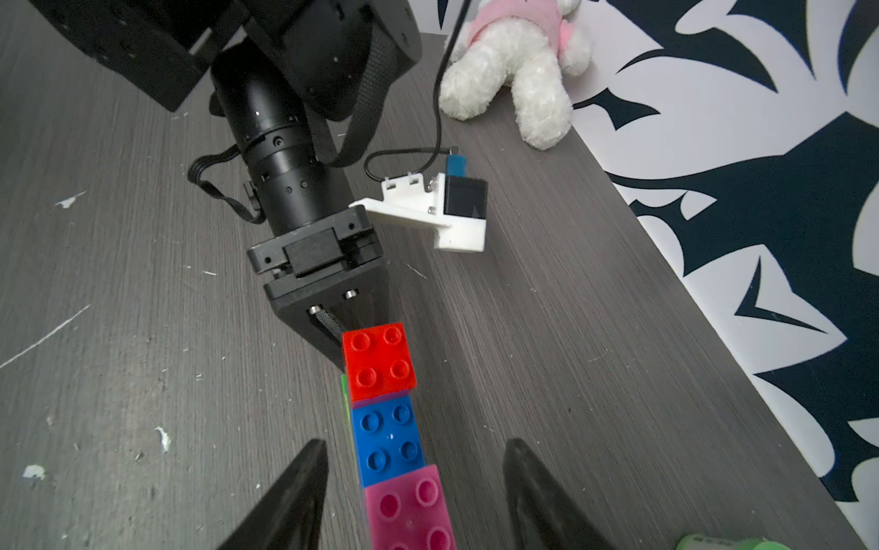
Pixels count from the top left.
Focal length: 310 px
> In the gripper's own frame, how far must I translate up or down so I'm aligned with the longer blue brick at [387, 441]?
44 millimetres down
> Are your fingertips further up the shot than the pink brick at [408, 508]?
yes
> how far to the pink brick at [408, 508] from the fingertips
49 millimetres
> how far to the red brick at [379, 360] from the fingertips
60 millimetres
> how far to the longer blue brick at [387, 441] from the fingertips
61 millimetres
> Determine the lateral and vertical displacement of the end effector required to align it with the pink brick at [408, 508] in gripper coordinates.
8 millimetres left / 47 millimetres down
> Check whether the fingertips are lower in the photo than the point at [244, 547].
no
